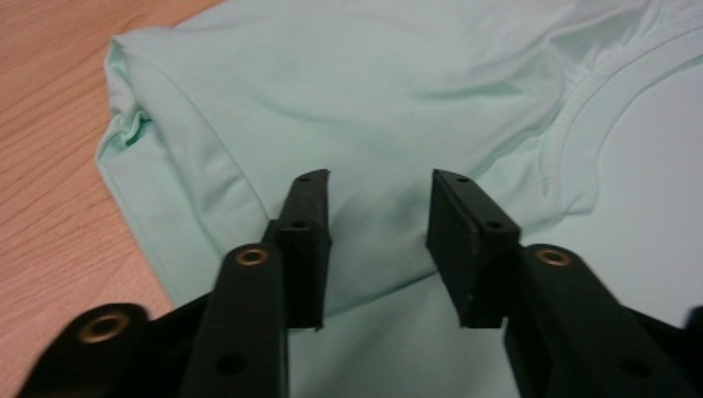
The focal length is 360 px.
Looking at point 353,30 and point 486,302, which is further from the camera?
point 353,30

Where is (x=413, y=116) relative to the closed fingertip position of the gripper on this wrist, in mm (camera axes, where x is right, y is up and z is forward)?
(10, 28, 1)

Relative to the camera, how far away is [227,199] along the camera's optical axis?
99 millimetres

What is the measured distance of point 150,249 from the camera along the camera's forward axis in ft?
0.337

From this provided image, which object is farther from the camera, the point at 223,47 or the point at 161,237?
the point at 223,47

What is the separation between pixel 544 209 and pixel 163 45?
0.458ft

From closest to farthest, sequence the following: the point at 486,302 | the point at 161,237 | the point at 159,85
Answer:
1. the point at 486,302
2. the point at 161,237
3. the point at 159,85

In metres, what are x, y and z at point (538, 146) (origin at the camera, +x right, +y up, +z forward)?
(0.057, 0.016, 0.109)

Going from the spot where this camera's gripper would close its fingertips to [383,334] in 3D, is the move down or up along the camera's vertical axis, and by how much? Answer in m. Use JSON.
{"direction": "down", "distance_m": 0.030}

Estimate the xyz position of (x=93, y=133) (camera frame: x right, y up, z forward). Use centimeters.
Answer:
(-9.2, 2.4, 12.8)

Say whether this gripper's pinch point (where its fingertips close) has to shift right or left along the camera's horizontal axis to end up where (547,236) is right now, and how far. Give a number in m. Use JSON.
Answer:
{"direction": "right", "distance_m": 0.043}

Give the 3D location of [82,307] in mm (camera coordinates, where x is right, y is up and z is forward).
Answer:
(-77, -31, 102)

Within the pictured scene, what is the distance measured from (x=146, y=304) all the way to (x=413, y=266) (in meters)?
0.073

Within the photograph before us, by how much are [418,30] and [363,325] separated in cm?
11.0

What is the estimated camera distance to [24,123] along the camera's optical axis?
0.129 meters

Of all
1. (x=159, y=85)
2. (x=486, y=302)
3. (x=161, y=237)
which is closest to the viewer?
(x=486, y=302)

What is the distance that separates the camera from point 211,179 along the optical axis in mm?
101

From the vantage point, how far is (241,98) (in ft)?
0.385

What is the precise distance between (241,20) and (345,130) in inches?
2.86

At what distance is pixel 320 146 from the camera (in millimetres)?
107

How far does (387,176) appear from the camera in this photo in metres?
0.102

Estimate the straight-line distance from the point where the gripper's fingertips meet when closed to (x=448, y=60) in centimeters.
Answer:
5.8

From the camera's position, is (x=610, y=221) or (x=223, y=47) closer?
(x=610, y=221)

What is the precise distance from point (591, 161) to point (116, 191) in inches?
5.75

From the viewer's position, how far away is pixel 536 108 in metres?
0.115

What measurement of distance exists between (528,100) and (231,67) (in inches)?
3.98

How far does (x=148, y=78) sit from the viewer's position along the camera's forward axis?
0.121 m
